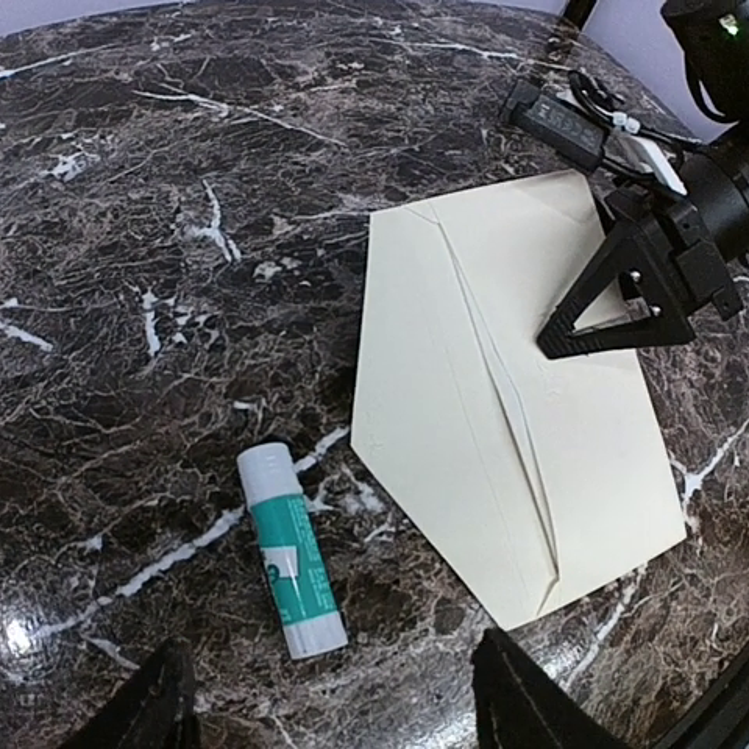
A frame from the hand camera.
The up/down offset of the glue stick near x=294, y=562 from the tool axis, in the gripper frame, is 6.0 centimeters down.
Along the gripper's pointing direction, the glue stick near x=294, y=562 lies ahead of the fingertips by 9.1 centimeters.
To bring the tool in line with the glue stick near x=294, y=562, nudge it left.
